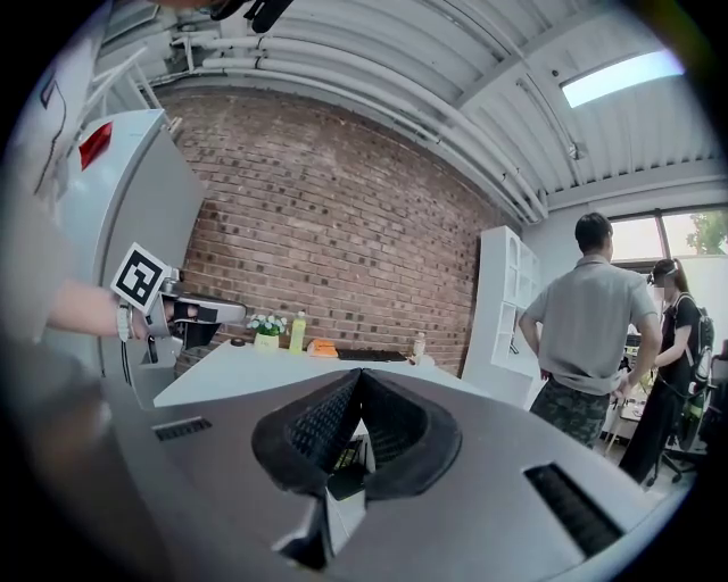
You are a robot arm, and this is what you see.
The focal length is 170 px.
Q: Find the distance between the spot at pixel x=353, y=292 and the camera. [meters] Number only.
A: 1.038
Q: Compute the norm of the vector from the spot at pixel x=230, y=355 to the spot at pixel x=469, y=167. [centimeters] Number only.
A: 228.5
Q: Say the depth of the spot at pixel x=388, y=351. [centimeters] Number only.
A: 111.2
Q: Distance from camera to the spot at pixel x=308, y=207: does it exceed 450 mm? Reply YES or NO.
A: YES
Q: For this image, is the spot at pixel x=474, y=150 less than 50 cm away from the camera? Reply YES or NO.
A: NO
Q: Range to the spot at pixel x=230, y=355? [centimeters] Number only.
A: 60.0
